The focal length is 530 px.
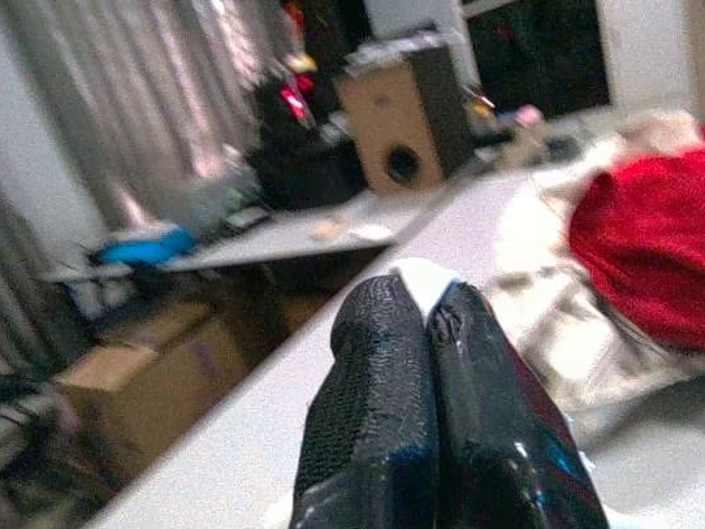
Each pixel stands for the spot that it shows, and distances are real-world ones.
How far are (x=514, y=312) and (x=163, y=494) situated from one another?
0.383 metres

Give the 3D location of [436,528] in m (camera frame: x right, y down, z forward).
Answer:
(0.010, 0.032, 0.064)

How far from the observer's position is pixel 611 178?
504 mm

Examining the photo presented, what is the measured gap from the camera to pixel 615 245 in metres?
0.450

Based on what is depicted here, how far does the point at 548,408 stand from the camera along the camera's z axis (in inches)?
2.54

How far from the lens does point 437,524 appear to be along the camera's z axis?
64 mm

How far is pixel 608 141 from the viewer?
65.5 cm

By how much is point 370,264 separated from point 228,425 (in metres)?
0.589

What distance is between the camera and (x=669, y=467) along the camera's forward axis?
36.6 cm

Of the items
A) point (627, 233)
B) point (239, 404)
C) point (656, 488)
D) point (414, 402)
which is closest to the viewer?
point (414, 402)

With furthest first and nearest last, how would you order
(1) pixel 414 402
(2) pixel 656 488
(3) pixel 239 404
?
(3) pixel 239 404, (2) pixel 656 488, (1) pixel 414 402

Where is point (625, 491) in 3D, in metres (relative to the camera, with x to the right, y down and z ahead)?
(0.188, 0.157, 0.359)

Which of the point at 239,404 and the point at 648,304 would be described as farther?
the point at 239,404

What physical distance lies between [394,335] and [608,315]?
42.1cm

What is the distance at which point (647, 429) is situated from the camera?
0.403 m

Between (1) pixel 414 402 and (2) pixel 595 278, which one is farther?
(2) pixel 595 278

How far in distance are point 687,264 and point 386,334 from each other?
403 mm

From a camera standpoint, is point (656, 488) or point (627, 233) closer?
point (656, 488)

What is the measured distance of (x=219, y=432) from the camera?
1.967ft

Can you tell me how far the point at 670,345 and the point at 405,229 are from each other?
70.4 cm

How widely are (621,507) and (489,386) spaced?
0.360 m

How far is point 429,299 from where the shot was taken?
8.6cm

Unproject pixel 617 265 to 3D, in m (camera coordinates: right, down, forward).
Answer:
(0.228, 0.001, 0.448)
